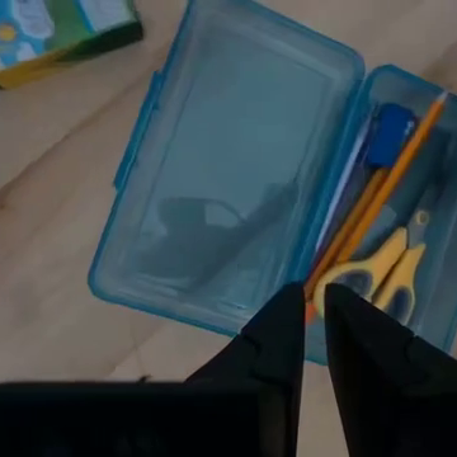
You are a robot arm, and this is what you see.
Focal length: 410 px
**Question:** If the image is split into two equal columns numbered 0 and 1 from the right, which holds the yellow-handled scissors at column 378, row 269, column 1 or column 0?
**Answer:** column 0

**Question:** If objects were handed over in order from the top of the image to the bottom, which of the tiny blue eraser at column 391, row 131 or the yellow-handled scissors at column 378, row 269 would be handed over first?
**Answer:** the tiny blue eraser

